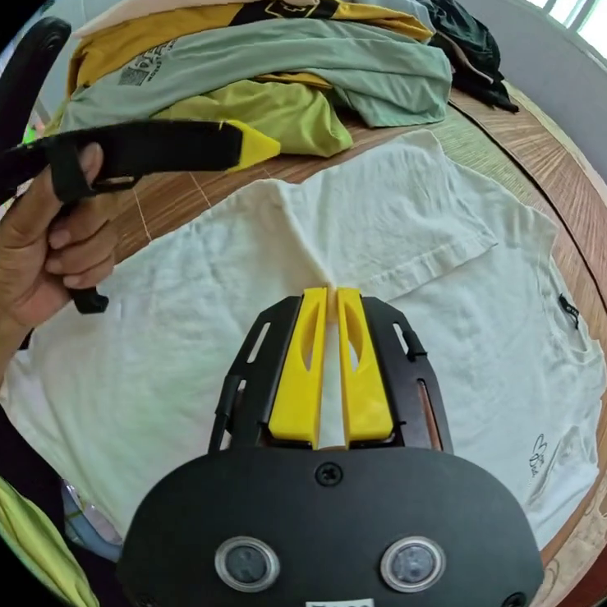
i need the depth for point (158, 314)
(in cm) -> Around 17.4 cm
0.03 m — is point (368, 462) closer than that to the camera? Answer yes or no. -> No
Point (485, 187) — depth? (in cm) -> Around 21.8 cm
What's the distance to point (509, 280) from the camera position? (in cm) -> Around 19.2 cm
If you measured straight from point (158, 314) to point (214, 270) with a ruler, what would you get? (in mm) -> Around 62 mm
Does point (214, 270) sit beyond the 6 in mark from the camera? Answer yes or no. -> Yes
